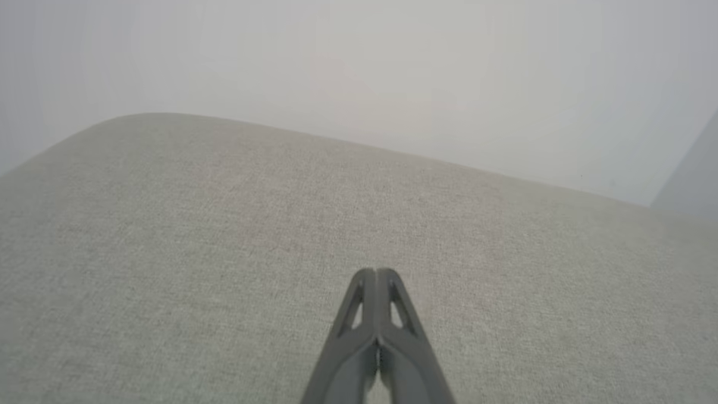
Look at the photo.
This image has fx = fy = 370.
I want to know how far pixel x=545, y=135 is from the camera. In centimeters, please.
Somewhere near 63.3 centimetres.
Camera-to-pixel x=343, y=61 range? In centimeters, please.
The depth is 60.5 centimetres.
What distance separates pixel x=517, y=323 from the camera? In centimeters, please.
Its depth is about 22.1 centimetres.
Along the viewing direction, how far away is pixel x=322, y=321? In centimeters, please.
About 20.8 centimetres.
